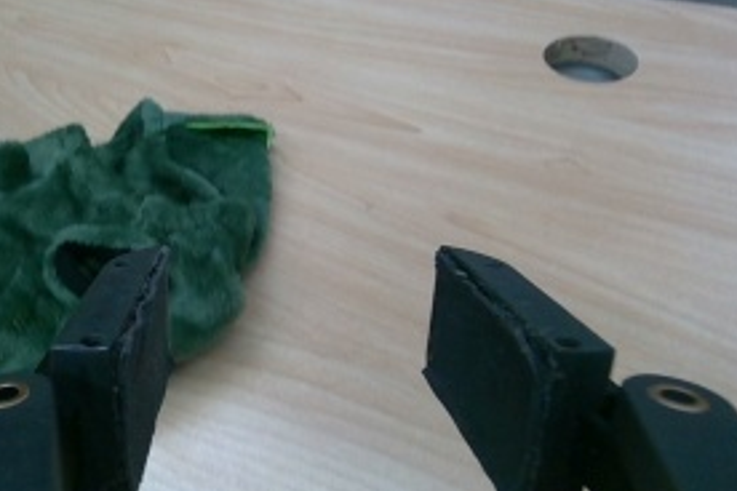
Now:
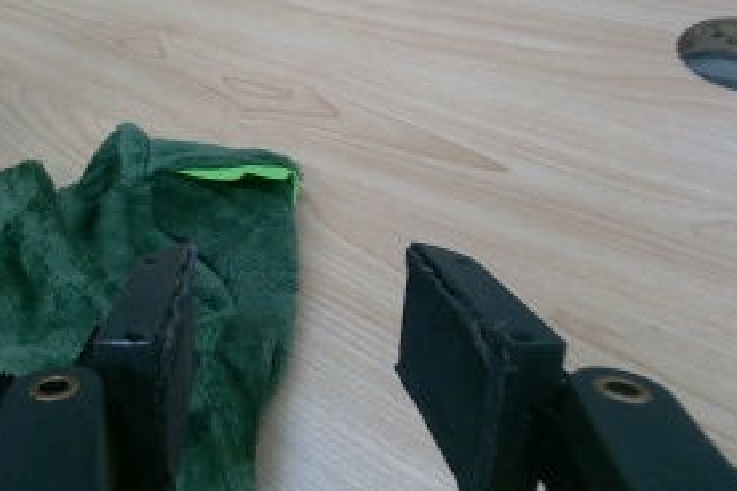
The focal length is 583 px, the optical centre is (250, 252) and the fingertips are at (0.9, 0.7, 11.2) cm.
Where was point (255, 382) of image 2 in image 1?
[242, 237]
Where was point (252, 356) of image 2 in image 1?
[239, 223]
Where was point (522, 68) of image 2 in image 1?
[434, 68]
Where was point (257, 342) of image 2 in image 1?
[243, 216]
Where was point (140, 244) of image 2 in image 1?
[159, 168]
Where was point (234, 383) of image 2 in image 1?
[228, 233]
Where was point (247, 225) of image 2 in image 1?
[235, 156]
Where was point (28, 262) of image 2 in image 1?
[75, 189]
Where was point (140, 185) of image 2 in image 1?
[157, 136]
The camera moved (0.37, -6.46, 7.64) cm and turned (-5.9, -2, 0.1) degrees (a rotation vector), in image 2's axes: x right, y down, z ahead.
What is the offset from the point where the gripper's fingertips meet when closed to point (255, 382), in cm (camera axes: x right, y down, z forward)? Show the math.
In image 1: (242, 237)
Lens distortion: small
With the camera's turn undone = (242, 237) rotated by (5.9, 2, -0.1) degrees = (262, 177)
Parallax in y = 177 - 382 = -205 px
Pixels from centre = 177 - 252 = -75 px
Depth = (focal length × move down - pixels from centre × move ahead) / parallax = (583 × (-6.46) - (-75) × 7.64) / (-205) = (-3766.18 - (-573)) / (-205) = -3193.18 / (-205) = 15.6 cm
Right of the camera = (x - centre x) × depth / focal length = (255 - 250) × 15.6 / 583 = 0.1 cm
Down from the camera = (y - centre y) × depth / focal length = (382 - 252) × 15.6 / 583 = 3.5 cm
From the fingertips = (right, down, depth) - fingertips = (0.1, 3.5, 15.6) - (0.9, 0.7, 11.2) = (-0.8, 2.8, 4.4) cm
Between the fingers? no
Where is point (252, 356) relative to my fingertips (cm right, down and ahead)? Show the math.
In image 1: (239, 223)
Lens distortion: small
With the camera's turn undone = (239, 223) rotated by (5.9, 2, -0.1) degrees = (259, 162)
Parallax in y = 162 - 356 = -194 px
Pixels from centre = 162 - 252 = -90 px
Depth = (focal length × move down - pixels from centre × move ahead) / parallax = (583 × (-6.46) - (-90) × 7.64) / (-194) = (-3766.18 - (-687.6)) / (-194) = -3078.58 / (-194) = 15.9 cm
Right of the camera = (x - centre x) × depth / focal length = (252 - 250) × 15.9 / 583 = 0.1 cm
Down from the camera = (y - centre y) × depth / focal length = (356 - 252) × 15.9 / 583 = 2.8 cm
From the fingertips = (right, down, depth) - fingertips = (0.1, 2.8, 15.9) - (0.9, 0.7, 11.2) = (-0.8, 2.1, 4.7) cm
Between the fingers? no
